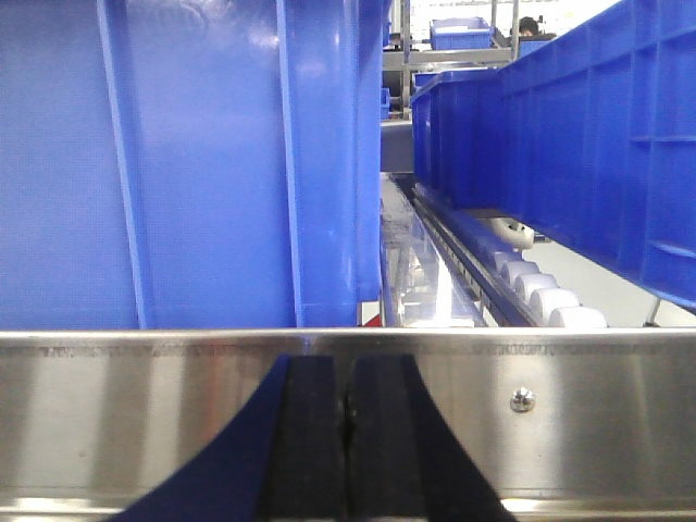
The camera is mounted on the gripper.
d(the tall blue crate at (175, 164), the spot at pixel (86, 253)) - 5.8 centimetres
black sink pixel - not in this picture
